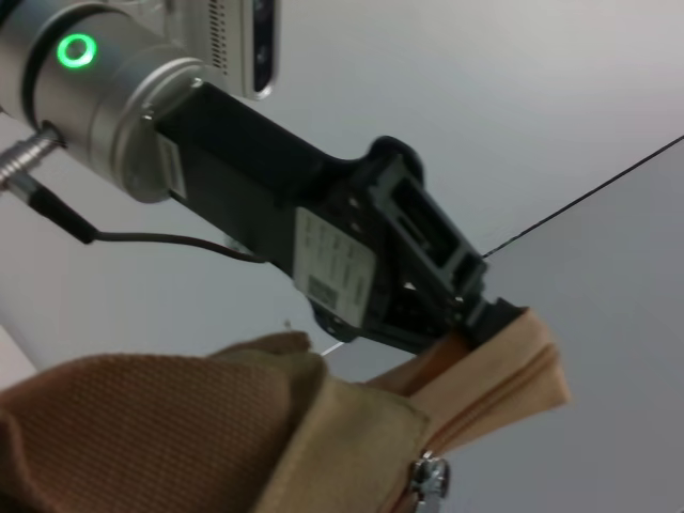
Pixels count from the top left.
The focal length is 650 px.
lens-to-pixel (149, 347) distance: 71.5 cm
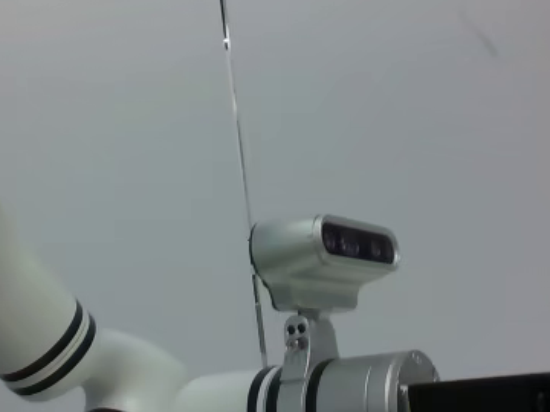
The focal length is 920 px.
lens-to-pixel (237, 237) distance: 82.3 cm
